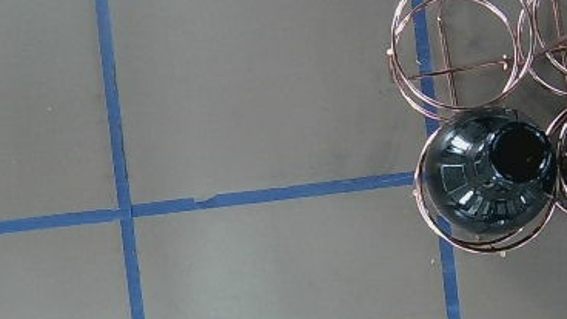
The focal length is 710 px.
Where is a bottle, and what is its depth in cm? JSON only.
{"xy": [490, 165], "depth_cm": 29.6}
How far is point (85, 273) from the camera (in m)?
0.557
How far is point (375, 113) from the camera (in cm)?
54.8
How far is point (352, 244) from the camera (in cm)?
55.1
